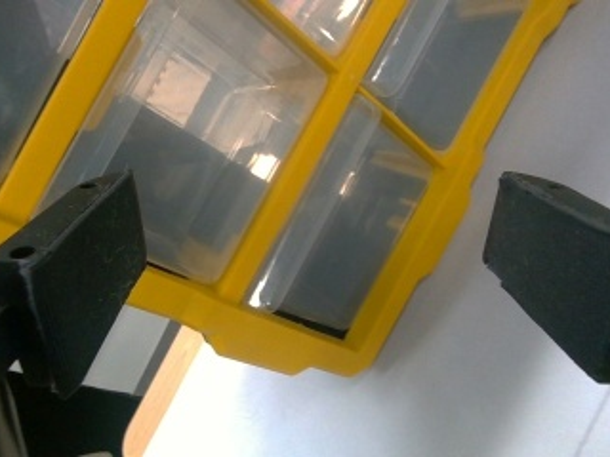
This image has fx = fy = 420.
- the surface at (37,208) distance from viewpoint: 14.1 cm
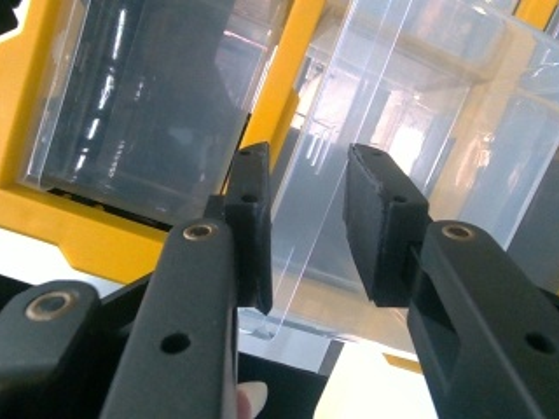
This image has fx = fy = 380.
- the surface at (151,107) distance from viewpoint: 16.2 cm
